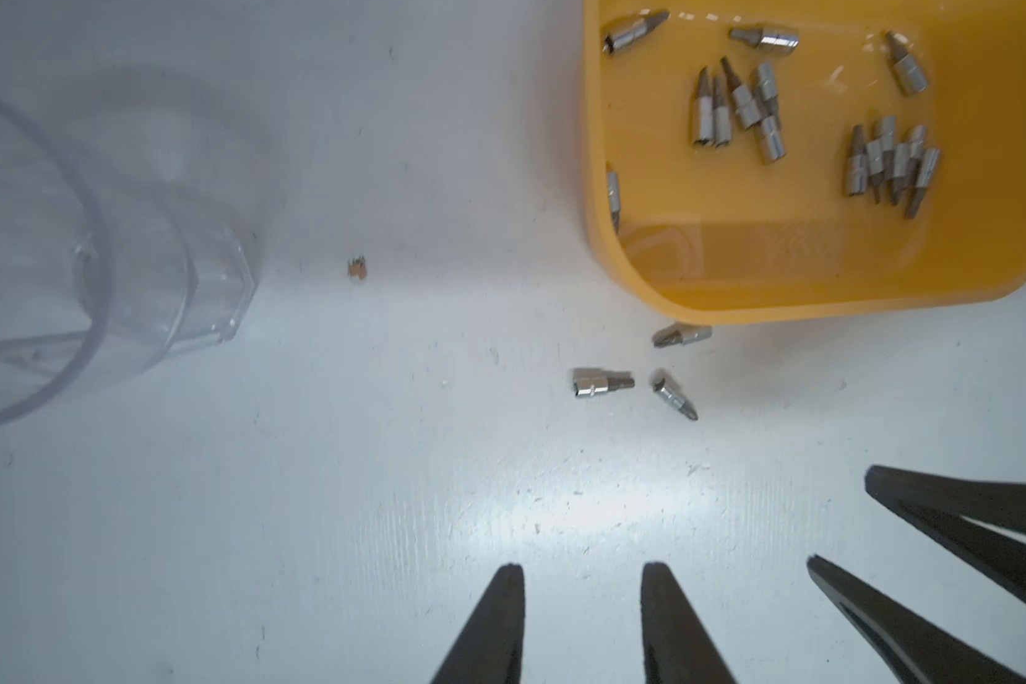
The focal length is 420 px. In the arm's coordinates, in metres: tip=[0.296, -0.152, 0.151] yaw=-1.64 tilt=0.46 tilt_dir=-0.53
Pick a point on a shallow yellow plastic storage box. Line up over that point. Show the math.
Shallow yellow plastic storage box: at (744, 241)
Where the gripper would land: (492, 412)
Error right in the picture ≈ 0.145 m
Error up in the picture ≈ 0.088 m
Picture right, in the arm's axes = (cos(yaw), sin(yaw)) = (cos(-1.64), sin(-1.64)) = (-0.069, -0.998)
Picture up, in the arm's axes = (-sin(yaw), cos(yaw)) = (0.998, -0.069)
Move = error right × picture right + error up × picture up = 0.145 × (-0.069, -0.998) + 0.088 × (0.998, -0.069) = (0.078, -0.151) m
Goal = tip + move = (0.296, -0.152) + (0.078, -0.151) = (0.374, -0.303) m
Length of the move = √(0.078² + (-0.151)²) = 0.170 m
Lined up already (within 0.02 m)? 0.170 ≥ 0.02, so no
